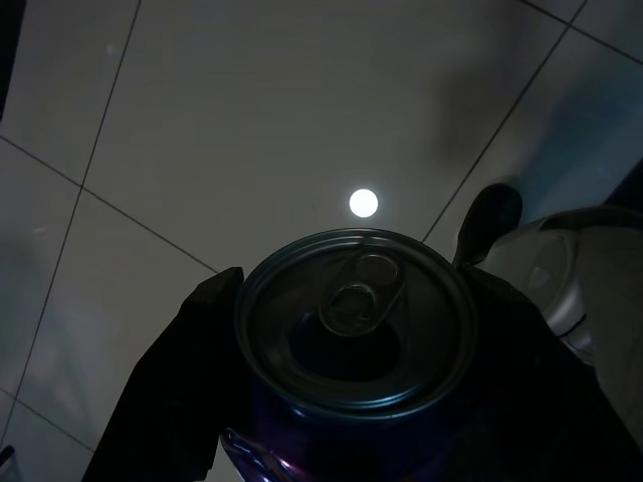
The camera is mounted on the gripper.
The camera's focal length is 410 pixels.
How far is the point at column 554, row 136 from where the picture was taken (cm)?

That's 52.1 cm.

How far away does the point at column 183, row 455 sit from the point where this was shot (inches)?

Roughly 2.5 in.

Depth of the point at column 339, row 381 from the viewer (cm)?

Maybe 7.0 cm.

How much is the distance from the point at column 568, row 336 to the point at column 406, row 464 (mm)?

195 mm or so.

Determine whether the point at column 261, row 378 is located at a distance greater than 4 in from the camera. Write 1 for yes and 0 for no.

0

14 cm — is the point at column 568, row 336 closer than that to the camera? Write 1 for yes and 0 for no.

0

